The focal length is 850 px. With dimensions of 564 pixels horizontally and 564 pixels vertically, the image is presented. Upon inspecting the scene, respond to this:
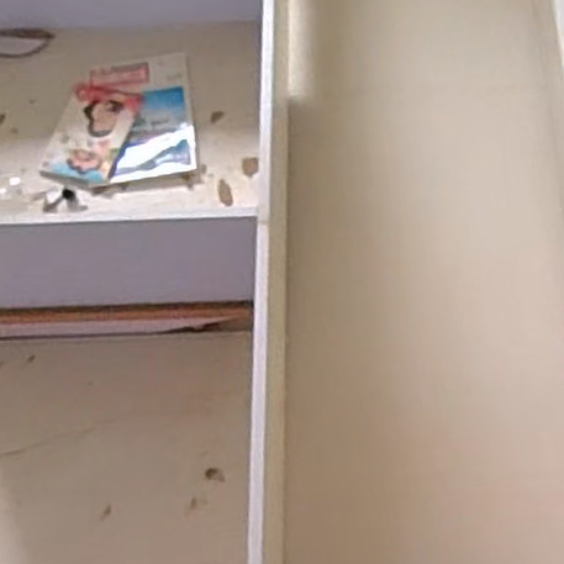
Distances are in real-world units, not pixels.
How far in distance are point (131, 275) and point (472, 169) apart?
658 mm

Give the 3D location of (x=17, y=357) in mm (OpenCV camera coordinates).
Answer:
(-456, 131, 1487)

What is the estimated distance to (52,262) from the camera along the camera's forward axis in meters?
1.485

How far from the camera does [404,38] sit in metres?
1.702

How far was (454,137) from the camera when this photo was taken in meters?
1.599

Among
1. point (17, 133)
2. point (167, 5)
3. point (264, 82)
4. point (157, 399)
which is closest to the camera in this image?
point (264, 82)

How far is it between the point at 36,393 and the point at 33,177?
0.381 metres

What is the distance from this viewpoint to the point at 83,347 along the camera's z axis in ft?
4.873

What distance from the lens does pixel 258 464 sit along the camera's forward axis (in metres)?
0.984

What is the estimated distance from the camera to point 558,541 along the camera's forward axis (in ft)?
4.385

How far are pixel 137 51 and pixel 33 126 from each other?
9.50 inches

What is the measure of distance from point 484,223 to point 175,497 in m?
0.736

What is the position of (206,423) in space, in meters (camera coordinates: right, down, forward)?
(-0.123, 0.235, 1.403)

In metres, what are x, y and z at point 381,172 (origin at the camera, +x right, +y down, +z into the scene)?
(0.193, -0.211, 1.625)

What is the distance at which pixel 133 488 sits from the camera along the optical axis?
139.4cm

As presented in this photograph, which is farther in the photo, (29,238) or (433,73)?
(433,73)

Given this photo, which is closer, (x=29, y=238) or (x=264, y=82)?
(x=264, y=82)

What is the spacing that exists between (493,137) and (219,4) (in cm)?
63.0

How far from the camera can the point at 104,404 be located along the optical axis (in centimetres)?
144.5

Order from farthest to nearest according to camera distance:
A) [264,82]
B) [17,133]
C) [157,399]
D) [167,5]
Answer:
[167,5]
[17,133]
[157,399]
[264,82]

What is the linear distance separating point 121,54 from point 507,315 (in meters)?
0.866

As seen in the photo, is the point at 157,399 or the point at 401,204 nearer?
the point at 157,399

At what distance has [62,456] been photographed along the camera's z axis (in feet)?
4.668
